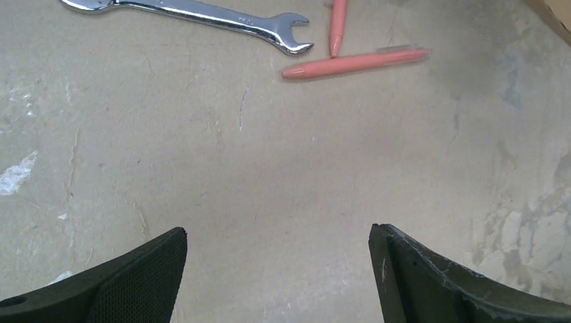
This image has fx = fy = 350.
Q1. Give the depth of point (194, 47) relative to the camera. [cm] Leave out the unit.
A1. 25.4

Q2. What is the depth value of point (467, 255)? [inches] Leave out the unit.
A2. 12.3

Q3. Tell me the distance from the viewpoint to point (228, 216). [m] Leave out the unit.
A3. 0.247

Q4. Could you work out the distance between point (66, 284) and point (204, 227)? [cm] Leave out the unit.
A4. 15.2

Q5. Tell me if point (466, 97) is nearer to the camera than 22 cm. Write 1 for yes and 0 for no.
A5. 0

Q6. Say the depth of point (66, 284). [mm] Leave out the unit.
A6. 90

